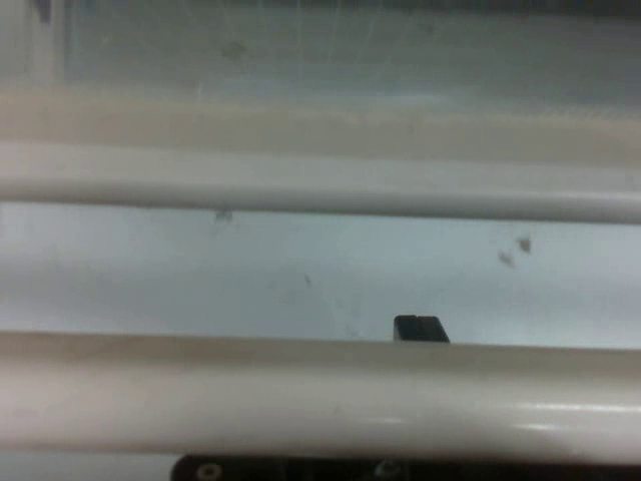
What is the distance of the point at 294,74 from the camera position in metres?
0.280

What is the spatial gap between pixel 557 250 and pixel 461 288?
1.97 inches

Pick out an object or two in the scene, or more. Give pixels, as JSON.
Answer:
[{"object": "handle bar", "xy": [321, 396]}]

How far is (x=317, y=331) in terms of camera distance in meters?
0.278

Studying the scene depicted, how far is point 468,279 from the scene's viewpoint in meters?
0.286

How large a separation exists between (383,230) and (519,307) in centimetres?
7.5

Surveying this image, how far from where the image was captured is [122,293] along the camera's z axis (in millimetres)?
267

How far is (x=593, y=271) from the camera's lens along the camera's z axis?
0.957 feet

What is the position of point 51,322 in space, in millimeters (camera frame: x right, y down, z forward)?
(-117, 36, 264)

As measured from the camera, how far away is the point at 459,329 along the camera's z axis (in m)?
0.285

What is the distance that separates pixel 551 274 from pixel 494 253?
0.030 metres

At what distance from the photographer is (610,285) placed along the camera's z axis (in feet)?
0.961

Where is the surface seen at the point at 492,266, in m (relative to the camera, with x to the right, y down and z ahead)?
(0.081, 0.012, 0.287)

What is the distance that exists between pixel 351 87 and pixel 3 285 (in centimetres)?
17.6

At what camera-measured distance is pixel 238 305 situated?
10.76 inches
